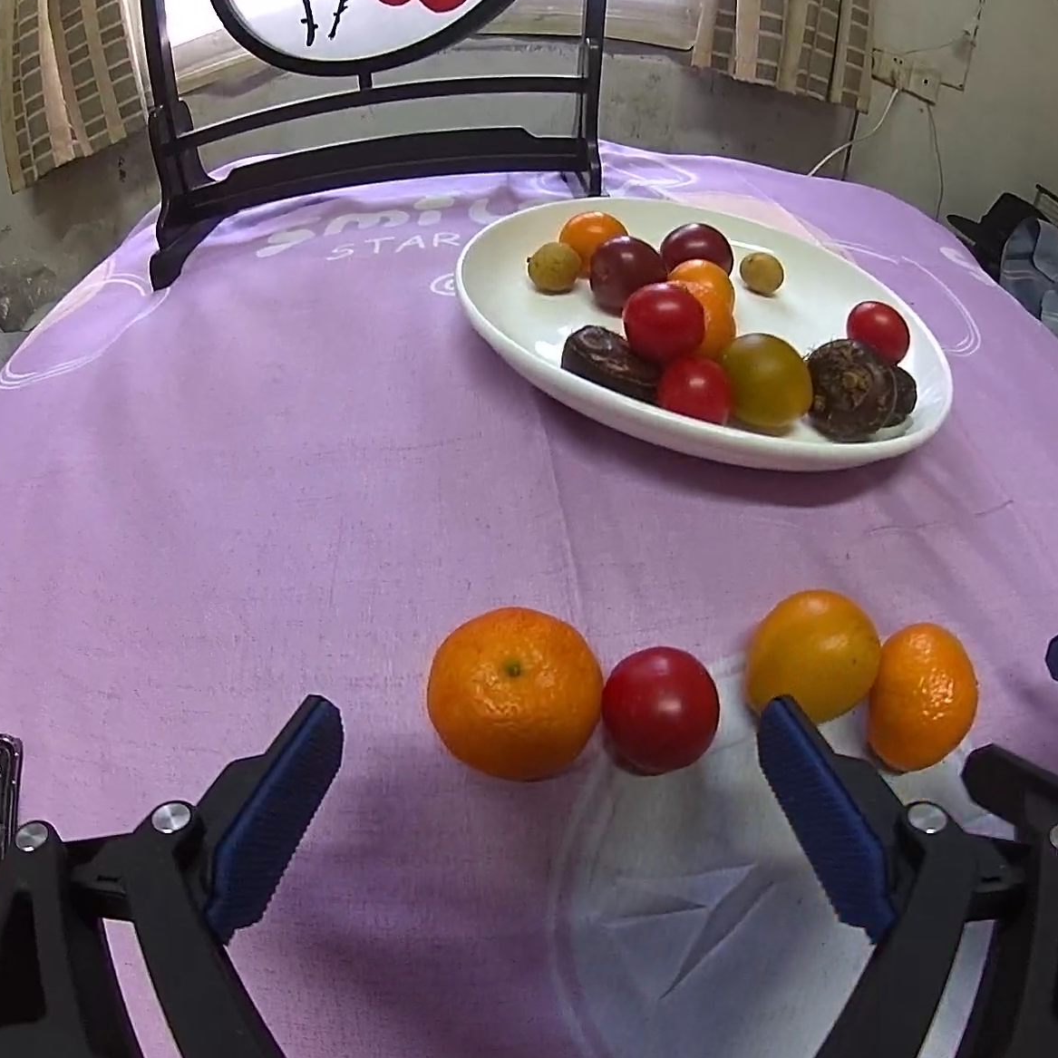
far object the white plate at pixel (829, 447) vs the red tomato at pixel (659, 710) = the white plate
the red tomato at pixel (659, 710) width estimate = 3.0 cm
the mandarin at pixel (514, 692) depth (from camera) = 12.4 cm
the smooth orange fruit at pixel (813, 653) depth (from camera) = 13.0 cm
